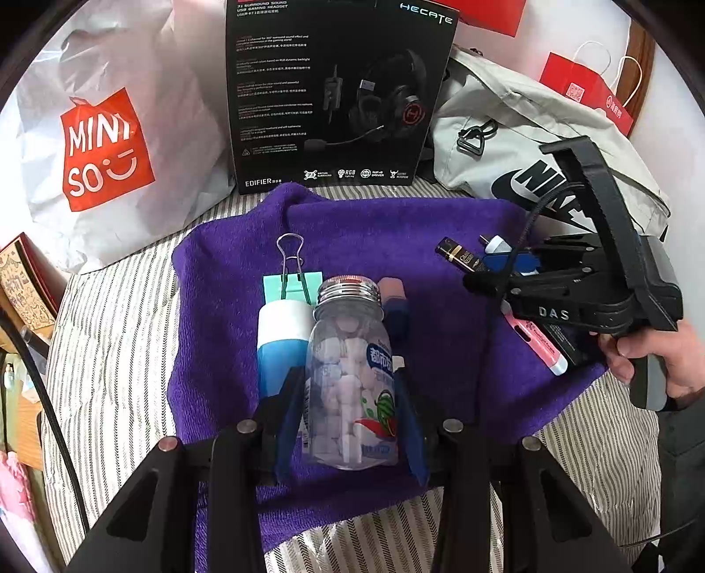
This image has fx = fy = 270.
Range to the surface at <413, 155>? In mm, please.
Around 273 mm.
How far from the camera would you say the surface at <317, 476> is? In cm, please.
Around 13.2 cm.
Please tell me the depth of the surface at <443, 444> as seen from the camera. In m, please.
Around 0.072 m.
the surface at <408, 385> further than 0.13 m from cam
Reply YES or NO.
NO.
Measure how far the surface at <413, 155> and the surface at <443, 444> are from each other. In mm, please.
Around 300 mm.
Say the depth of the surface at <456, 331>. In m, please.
Around 0.195 m.
